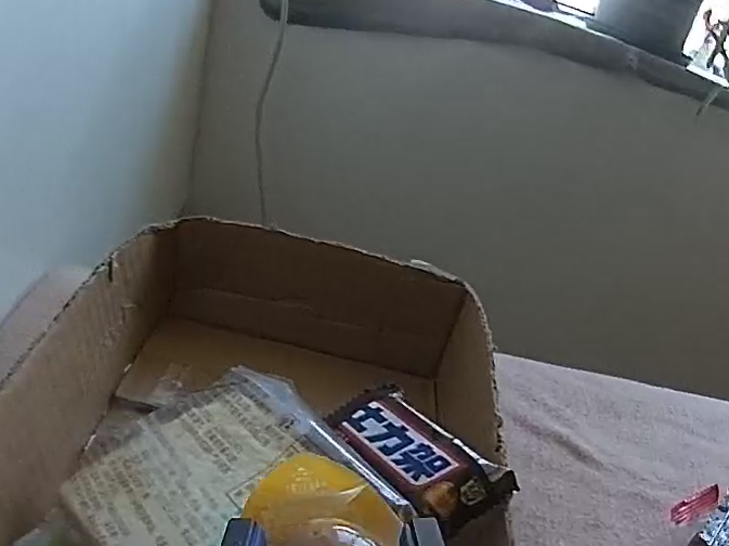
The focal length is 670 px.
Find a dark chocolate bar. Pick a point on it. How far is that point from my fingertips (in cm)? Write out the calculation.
Where the fingertips would meet: at (331, 541), depth ≈ 13.1 cm
Dark chocolate bar: at (439, 476), depth ≈ 21.0 cm
Forward = object depth − fingertip depth = 21.0 − 13.1 = 7.9 cm
Right of the fingertips ≈ 3.4 cm
Down from the fingertips ≈ 0.0 cm
Straight-line distance = √(forward² + right² + down²) = √(7.9² + 3.4² + 0.0²) = 8.6 cm
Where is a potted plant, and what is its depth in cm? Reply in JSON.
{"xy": [649, 1], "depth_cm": 64.3}
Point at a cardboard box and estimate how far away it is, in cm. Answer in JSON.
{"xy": [192, 299], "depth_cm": 35.7}
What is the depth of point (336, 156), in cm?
74.0
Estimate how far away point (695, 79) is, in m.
0.659
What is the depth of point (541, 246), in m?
0.790
